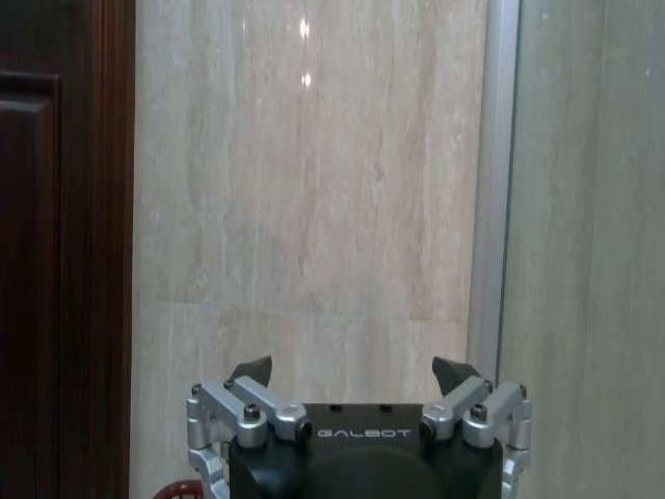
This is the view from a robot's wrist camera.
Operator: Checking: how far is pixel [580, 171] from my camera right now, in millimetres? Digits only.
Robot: 504
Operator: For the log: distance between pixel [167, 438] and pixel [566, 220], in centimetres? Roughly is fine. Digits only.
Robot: 65
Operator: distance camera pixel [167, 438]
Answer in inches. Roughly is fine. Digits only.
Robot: 20
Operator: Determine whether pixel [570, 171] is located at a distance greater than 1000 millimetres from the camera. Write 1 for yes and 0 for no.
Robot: 0
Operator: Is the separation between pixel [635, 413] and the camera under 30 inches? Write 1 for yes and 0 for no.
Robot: 1
